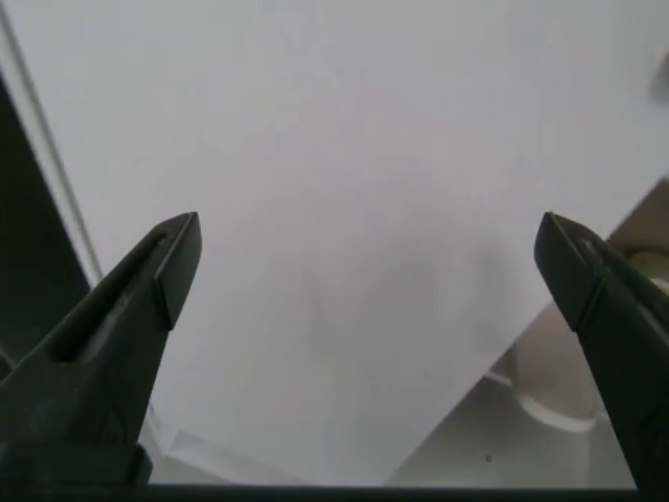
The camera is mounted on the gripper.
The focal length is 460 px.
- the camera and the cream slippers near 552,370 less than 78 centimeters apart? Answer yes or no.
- yes
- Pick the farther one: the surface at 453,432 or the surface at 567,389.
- the surface at 453,432
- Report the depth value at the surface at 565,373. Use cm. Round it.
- about 32 centimeters
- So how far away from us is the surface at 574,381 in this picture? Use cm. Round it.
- about 32 centimeters
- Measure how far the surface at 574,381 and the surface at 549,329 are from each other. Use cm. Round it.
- about 4 centimeters
